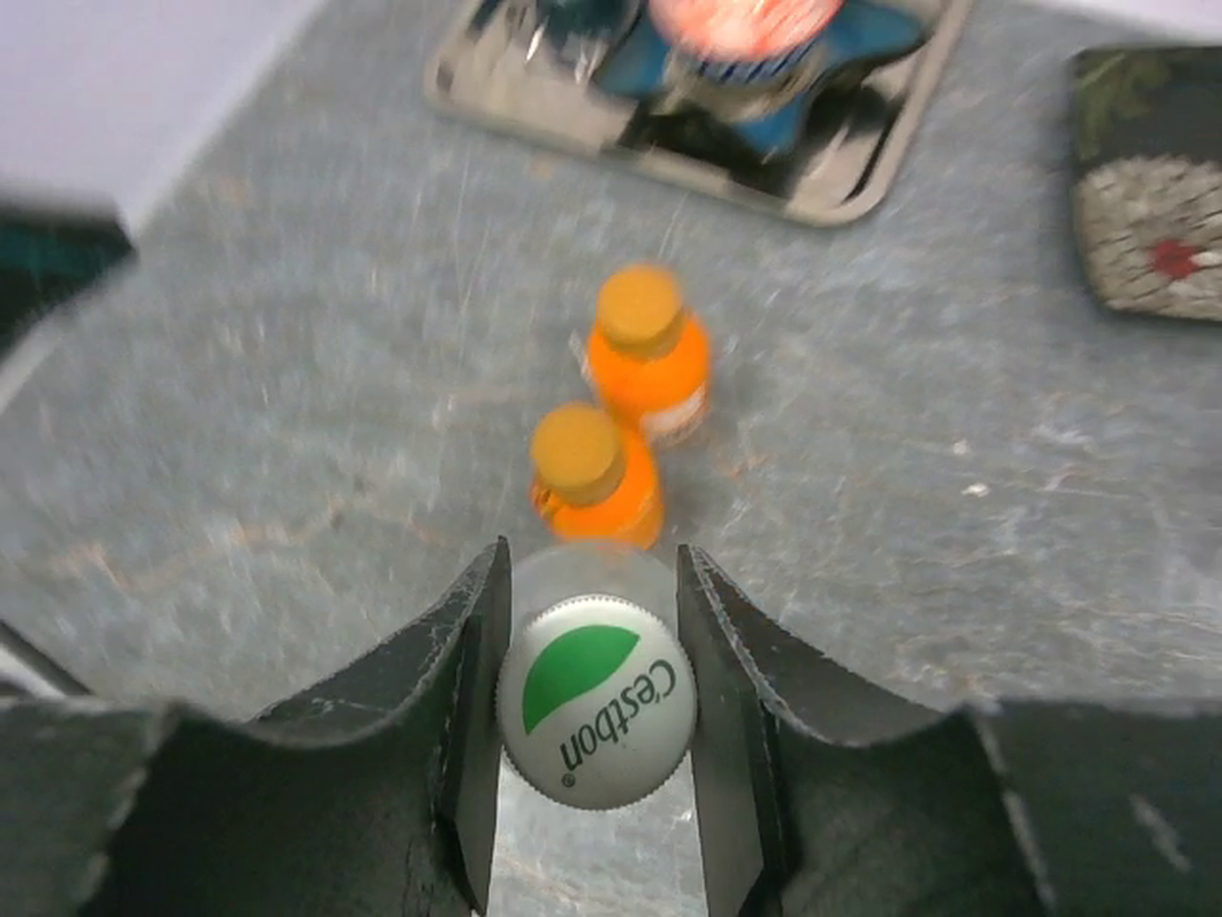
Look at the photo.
Question: What gripper opening do I need for the orange cap @ (638, 316)?
Answer: The width of the orange cap @ (638, 316) is 40 mm.

Question: Give me the depth of the orange bottle @ (596, 488).
Answer: The distance between the lens and the orange bottle @ (596, 488) is 325 mm.

